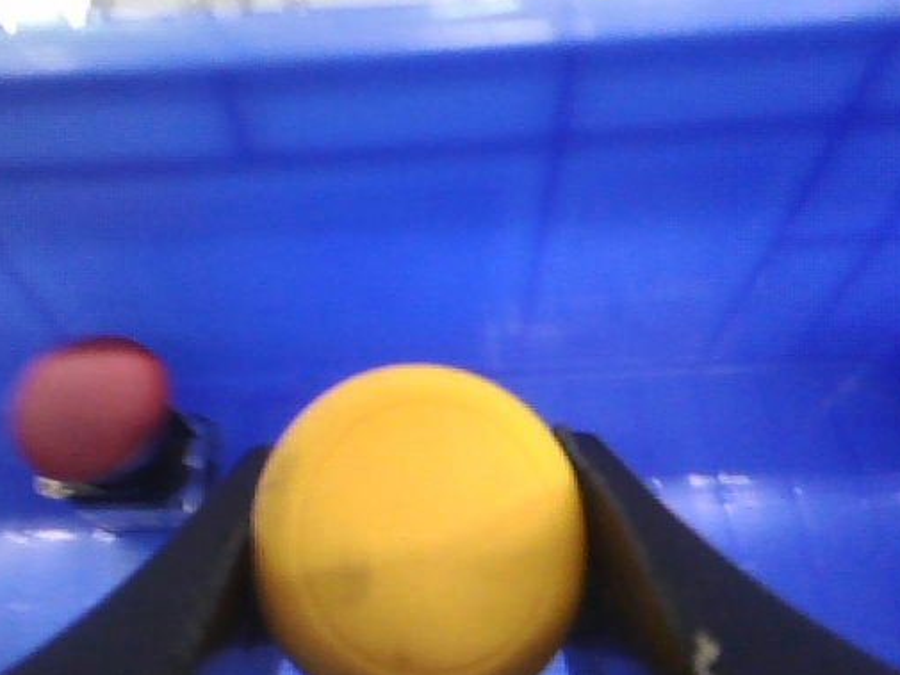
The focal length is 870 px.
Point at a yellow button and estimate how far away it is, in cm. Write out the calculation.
Location: (419, 517)
Edge pixels: (253, 537), (583, 537)
Size in the image = 583 - 253 = 330 px
True size ≈ 3.5 cm
Depth = focal length × true size / size in the image = 870 × 3.5 / 330 = 9.2 cm
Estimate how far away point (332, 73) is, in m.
0.161
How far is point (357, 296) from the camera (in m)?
0.224
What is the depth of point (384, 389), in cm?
10.2
